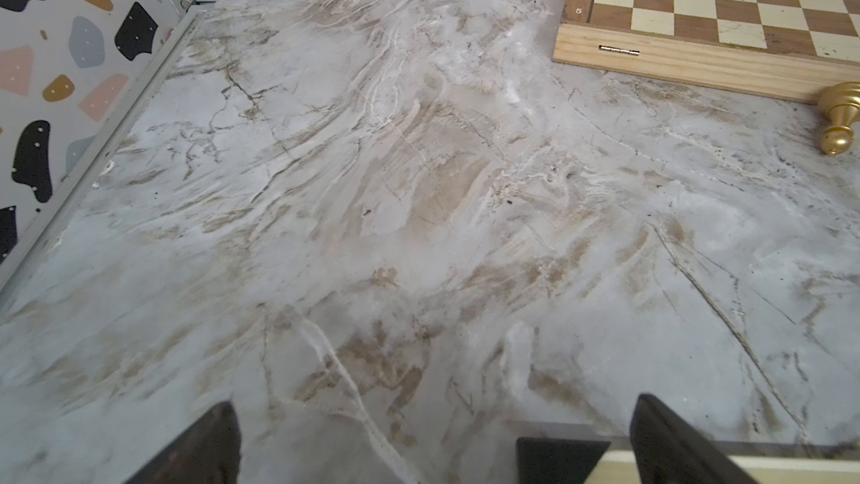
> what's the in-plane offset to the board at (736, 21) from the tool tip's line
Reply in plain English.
18.8 cm to the right and 7.0 cm up, roughly.
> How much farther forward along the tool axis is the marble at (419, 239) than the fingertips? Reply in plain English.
That'd be 10.7 cm.
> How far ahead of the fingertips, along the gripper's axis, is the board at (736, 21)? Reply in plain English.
Still 20.3 cm.
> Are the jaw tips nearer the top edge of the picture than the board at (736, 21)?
No.
